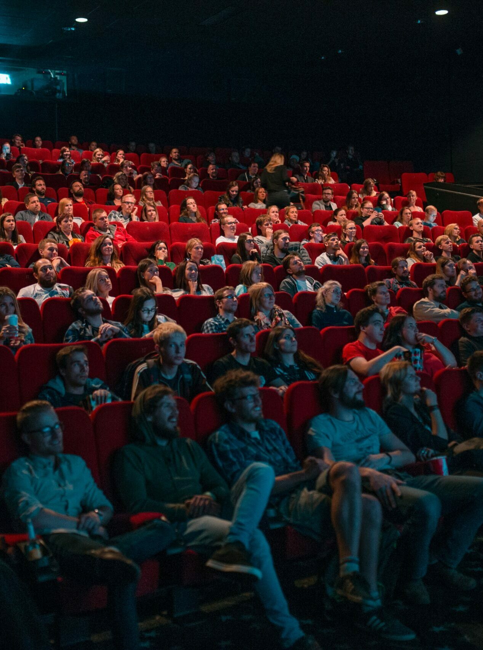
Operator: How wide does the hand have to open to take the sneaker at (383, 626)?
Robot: 0.11 m
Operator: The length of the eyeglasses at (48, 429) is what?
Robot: 0.16 m
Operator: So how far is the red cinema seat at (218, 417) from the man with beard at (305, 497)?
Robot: 0.58 m
